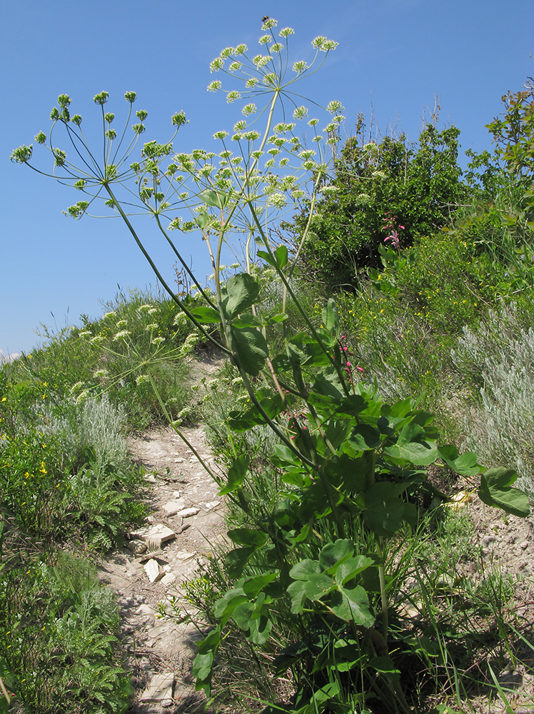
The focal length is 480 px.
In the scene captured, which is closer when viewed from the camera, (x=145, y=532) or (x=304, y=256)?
(x=145, y=532)

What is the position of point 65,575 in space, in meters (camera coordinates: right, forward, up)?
(-1.18, 2.81, -1.28)

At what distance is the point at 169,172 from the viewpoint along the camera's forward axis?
6.33ft

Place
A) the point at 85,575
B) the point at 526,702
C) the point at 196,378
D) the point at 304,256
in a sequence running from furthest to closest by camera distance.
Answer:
the point at 304,256 > the point at 196,378 > the point at 85,575 > the point at 526,702

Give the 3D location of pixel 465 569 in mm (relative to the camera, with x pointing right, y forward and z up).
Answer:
(943, 2291, -1011)

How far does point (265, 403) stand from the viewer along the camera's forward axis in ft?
5.30

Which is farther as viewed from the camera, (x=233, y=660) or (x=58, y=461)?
(x=58, y=461)

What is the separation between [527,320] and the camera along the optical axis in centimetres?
342

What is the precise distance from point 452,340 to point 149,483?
2910mm

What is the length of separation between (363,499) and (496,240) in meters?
4.68

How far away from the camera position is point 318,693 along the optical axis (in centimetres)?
154

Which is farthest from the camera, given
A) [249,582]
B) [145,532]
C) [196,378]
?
[196,378]

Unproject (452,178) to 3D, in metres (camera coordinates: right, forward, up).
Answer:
(3.10, 8.02, 2.98)

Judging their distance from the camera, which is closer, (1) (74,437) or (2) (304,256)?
(1) (74,437)

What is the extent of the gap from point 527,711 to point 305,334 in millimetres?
1479

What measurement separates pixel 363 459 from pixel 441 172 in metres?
7.80

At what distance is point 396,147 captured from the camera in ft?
28.8

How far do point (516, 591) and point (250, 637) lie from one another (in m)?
1.30

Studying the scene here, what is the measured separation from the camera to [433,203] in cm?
796

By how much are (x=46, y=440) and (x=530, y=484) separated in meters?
3.27

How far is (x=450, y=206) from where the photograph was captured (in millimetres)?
7844

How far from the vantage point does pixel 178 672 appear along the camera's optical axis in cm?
244

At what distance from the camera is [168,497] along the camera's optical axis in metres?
4.29
